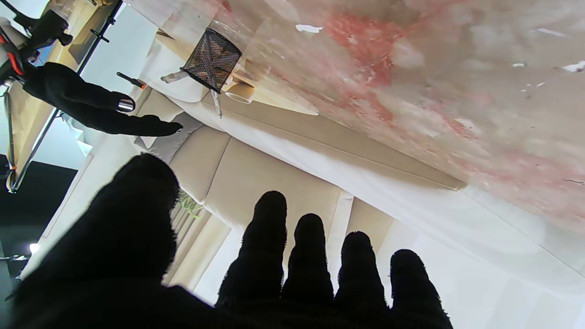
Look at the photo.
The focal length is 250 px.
Tell me how far into the scene the point at <514, 102> sits, measured from the camera.
The depth is 18.7cm.
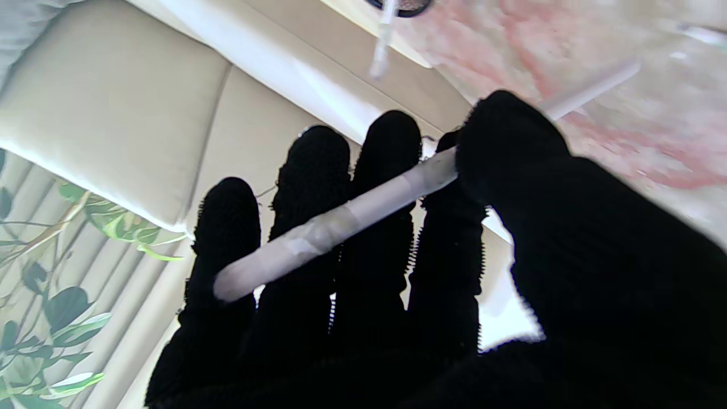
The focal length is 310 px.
Tell me how far into the scene the white-handled makeup brush at <353, 216> sits, measured from the camera.
The depth is 9.1cm.
